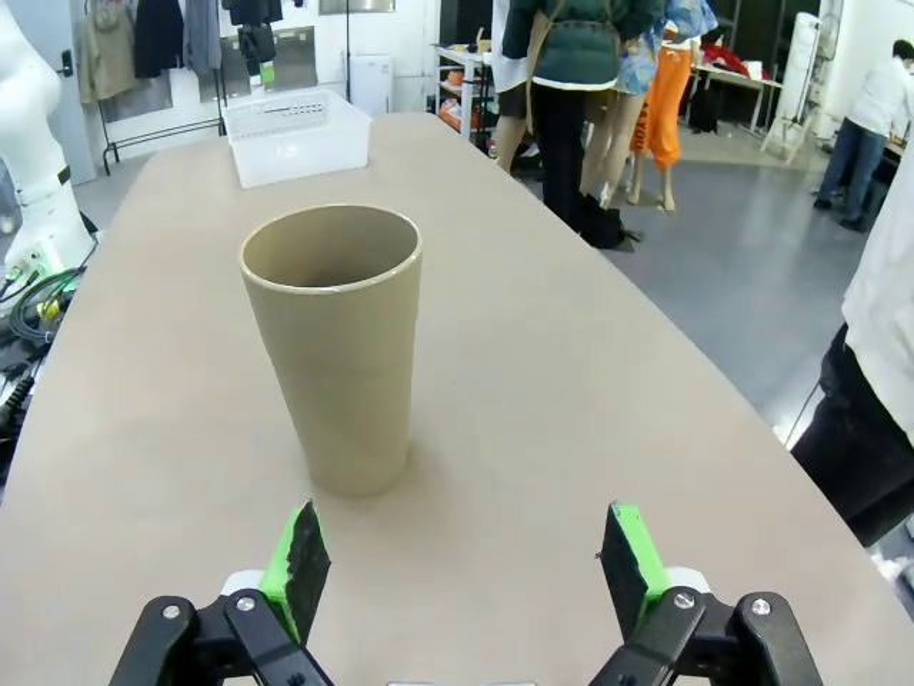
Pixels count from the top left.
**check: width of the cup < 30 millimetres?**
no

